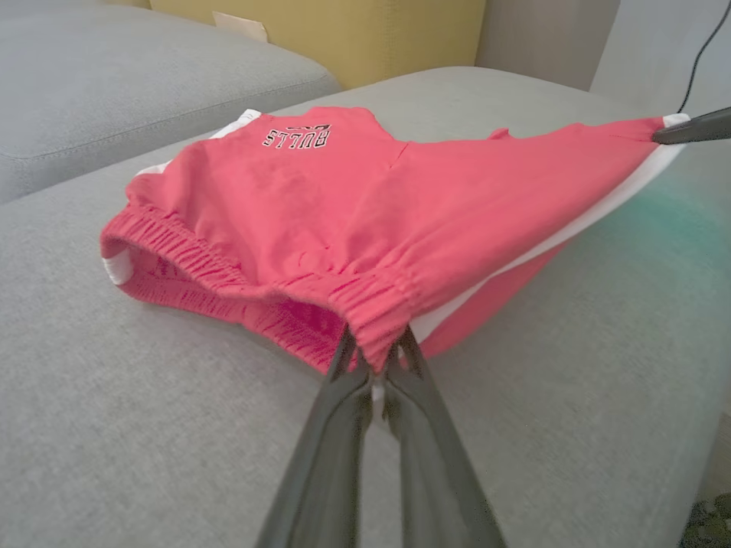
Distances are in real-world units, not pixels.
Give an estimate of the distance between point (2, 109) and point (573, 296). About 75.8cm.
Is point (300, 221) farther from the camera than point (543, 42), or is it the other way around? Point (543, 42) sits farther back.
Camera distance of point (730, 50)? Somewhere near 72.5cm.
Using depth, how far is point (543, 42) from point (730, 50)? They're about 39.1cm apart.
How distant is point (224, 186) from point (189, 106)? About 40.7cm.
